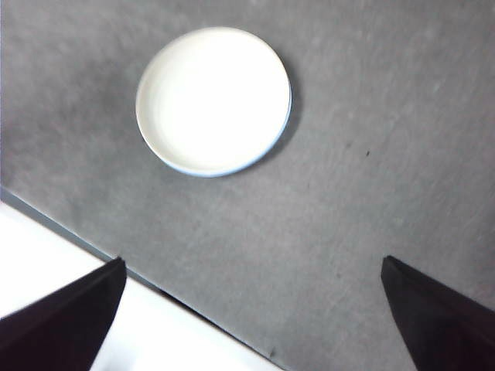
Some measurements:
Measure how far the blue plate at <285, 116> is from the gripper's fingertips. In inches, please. Approximately 13.0 inches
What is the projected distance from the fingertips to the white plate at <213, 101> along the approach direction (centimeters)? Approximately 38.2 centimeters
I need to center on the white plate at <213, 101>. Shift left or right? Left
